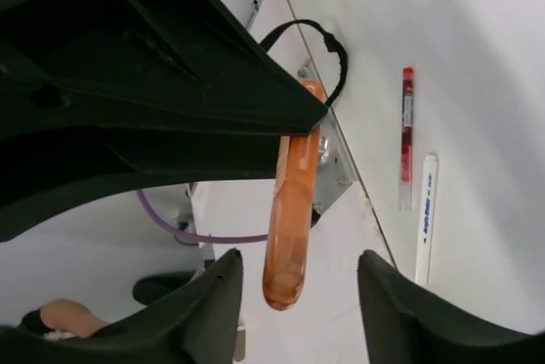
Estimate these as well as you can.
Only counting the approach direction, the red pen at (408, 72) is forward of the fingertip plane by 26 cm.
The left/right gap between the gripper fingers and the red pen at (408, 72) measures 10 cm right.
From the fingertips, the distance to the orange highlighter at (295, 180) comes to 4 cm.
